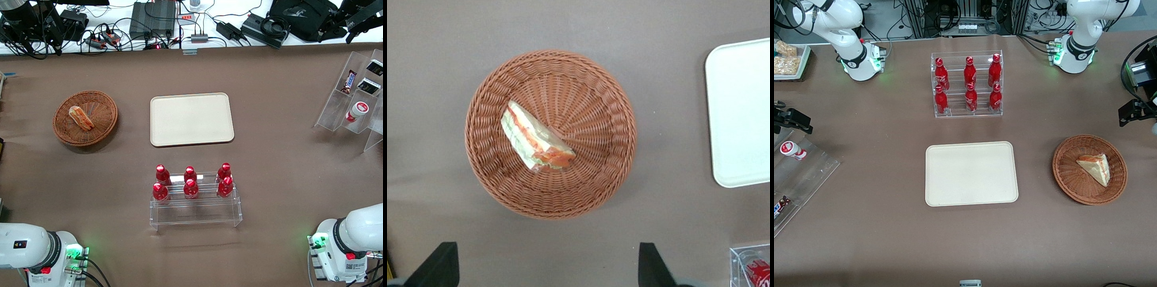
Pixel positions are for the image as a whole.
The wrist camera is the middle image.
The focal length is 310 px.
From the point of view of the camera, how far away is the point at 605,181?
1.800 ft

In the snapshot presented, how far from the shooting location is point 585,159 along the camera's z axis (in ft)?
1.883

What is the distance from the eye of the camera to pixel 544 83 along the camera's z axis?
0.551 m

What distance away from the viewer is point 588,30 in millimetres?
545

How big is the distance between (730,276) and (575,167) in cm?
39.7

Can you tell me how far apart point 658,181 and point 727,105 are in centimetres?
18.8

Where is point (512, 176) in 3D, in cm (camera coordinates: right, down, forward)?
(-12.6, 6.2, 57.7)

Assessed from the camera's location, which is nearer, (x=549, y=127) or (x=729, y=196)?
(x=549, y=127)

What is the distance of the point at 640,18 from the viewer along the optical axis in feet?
1.779

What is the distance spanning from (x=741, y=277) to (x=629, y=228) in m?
0.252

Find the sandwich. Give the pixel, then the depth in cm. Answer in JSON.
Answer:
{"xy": [536, 138], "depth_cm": 46.6}

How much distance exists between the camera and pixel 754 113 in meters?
0.570

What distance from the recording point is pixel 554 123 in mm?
560

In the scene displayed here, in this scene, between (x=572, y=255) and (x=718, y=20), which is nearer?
(x=718, y=20)

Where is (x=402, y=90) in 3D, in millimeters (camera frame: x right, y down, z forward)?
(-325, -99, 561)

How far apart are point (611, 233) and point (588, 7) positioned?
0.426 meters

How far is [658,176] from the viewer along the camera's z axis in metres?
0.592

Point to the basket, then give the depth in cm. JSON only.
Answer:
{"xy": [603, 185], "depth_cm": 54.7}

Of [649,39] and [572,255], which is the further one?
[572,255]
